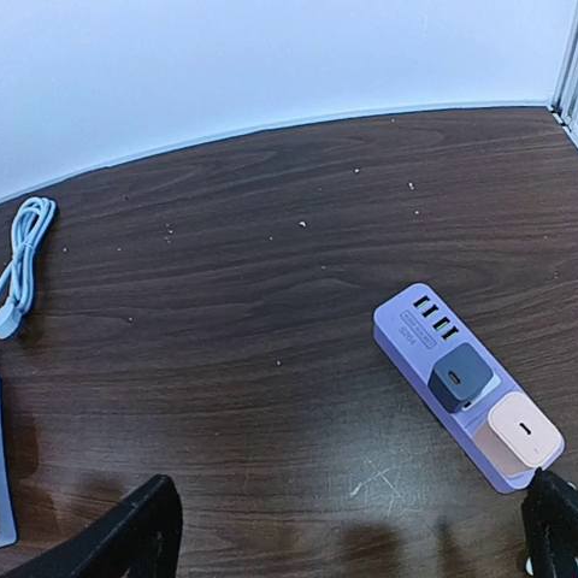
Question: A mislabeled point sits on the purple strip near (419, 325) although it was supposed to mark the peach charger near (524, 434). Is the mistake an offset to the right or left?
Answer: Left.

Question: If the aim is to nudge the peach charger near (524, 434) so it ends up nearer the purple strip near (419, 325), should the gripper contact the peach charger near (524, 434) on its left or right side from the camera's perspective?
Answer: Right.

Question: If a lamp at the camera lit two equally pale objects, which would get less light, the purple strip near (419, 325) or the peach charger near (524, 434)?
Answer: The purple strip.

